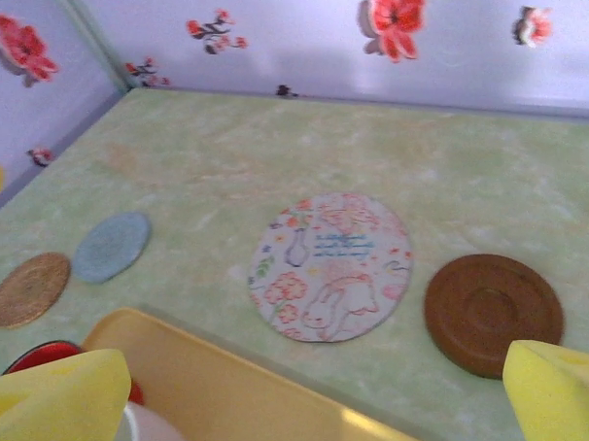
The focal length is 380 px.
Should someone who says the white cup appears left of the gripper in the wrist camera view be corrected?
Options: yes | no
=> no
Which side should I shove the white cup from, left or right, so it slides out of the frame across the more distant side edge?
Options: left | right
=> left
